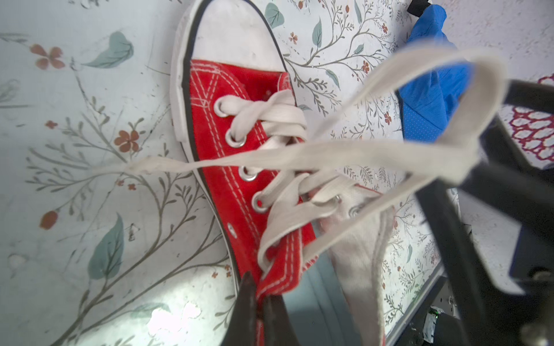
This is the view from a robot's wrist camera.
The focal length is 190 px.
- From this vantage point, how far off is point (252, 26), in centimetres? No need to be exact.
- 14 cm.
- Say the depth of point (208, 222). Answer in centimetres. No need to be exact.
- 13 cm.
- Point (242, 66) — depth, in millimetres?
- 117 mm.
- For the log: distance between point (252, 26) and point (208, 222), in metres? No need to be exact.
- 0.13 m.
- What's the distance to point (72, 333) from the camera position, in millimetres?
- 93 mm.
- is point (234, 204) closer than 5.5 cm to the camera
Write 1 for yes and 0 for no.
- 0
